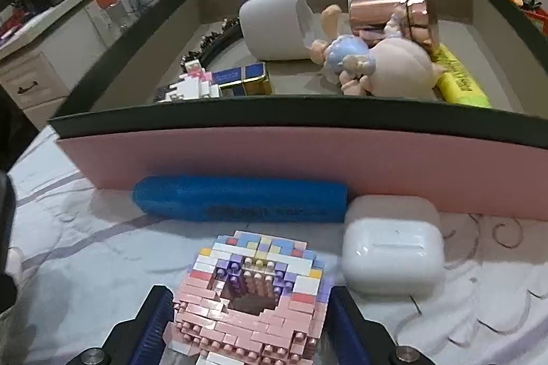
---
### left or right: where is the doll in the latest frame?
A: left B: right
B

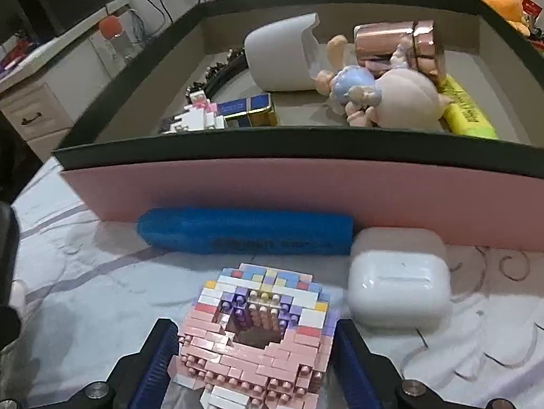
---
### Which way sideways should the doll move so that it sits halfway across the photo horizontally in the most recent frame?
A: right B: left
B

